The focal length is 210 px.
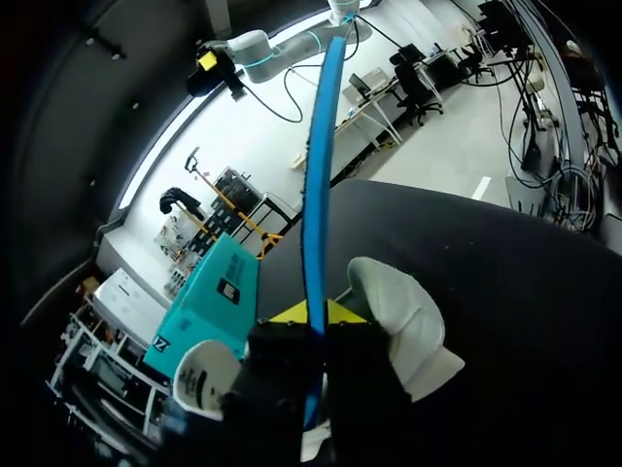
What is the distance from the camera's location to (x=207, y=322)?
0.28m

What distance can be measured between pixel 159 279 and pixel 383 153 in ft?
14.32

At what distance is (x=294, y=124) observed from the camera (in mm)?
2795

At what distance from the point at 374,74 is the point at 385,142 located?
4.373ft

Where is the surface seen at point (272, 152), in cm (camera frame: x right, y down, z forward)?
(-63.7, -114.5, 285.8)

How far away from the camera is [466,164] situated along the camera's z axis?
4.238 ft

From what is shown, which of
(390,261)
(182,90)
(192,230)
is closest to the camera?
(390,261)

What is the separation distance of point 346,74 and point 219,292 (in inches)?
143.18

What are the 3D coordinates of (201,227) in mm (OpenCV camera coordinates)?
(-1533, -28, 2461)

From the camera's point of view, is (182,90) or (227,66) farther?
(182,90)

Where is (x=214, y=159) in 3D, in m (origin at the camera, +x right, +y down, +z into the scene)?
(-1.529, -1.060, 2.704)

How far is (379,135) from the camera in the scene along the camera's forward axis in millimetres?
3217

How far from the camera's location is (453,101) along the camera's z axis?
220.4cm

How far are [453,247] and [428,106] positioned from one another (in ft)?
10.77

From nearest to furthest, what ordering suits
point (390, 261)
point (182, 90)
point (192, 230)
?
point (390, 261) → point (182, 90) → point (192, 230)

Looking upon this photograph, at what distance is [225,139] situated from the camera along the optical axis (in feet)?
8.71

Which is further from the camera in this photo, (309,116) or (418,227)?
(309,116)

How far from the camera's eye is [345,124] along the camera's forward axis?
2.40m

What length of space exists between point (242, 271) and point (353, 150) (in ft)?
10.46

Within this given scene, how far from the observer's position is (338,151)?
10.484 feet

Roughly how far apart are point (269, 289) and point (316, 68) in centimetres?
347.5

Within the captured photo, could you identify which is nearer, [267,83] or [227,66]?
[227,66]

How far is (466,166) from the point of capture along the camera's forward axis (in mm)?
1277
